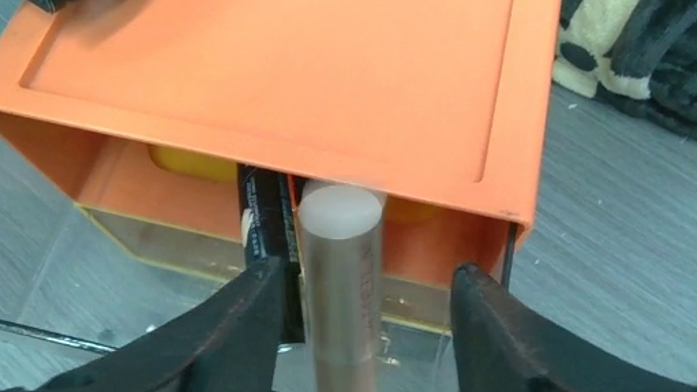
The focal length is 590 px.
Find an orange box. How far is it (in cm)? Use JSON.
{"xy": [319, 44], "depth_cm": 17.7}
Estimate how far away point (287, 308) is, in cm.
17.7
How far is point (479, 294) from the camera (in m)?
0.117
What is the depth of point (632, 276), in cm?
37.3
